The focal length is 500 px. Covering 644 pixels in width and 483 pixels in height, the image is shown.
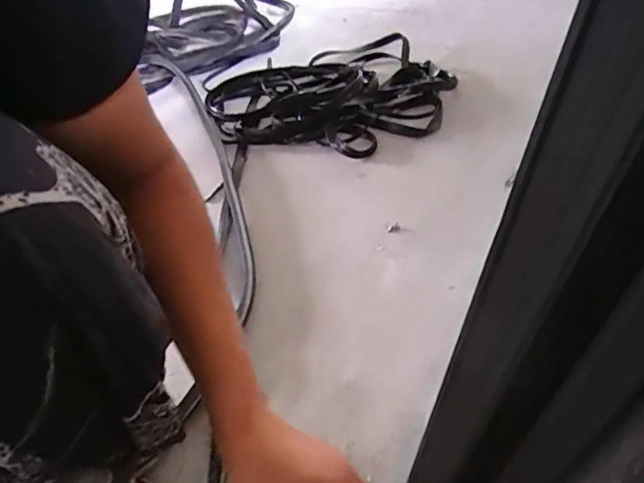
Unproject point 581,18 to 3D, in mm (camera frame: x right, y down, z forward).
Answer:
(78, -67, 149)

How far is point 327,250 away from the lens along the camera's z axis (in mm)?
768

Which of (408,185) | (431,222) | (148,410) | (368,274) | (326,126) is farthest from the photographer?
(326,126)

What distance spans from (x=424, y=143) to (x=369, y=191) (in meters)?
0.19

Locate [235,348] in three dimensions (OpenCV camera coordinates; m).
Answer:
(-0.062, 0.076, 0.356)

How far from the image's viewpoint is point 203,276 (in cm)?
36.2

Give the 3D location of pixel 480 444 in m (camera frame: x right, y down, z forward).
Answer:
(0.100, 0.128, 0.315)

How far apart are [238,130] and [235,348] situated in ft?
2.47

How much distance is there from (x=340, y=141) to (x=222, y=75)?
21.80 inches

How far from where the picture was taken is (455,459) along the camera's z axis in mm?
327

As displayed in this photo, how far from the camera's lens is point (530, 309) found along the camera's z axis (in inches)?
10.16

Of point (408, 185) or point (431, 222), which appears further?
point (408, 185)

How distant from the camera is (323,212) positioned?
82.9cm

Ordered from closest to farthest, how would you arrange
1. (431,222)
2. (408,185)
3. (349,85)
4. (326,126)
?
1. (431,222)
2. (408,185)
3. (326,126)
4. (349,85)

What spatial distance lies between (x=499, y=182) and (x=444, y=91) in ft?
1.02

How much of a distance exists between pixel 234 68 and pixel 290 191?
612 mm

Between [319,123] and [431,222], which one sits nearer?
[431,222]

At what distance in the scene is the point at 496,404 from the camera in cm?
30.0

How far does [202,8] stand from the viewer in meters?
1.62

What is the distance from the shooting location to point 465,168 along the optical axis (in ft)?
2.94

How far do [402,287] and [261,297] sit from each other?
0.20 meters

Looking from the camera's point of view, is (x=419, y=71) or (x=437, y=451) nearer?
(x=437, y=451)

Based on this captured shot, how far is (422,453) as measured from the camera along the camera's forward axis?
1.126 feet
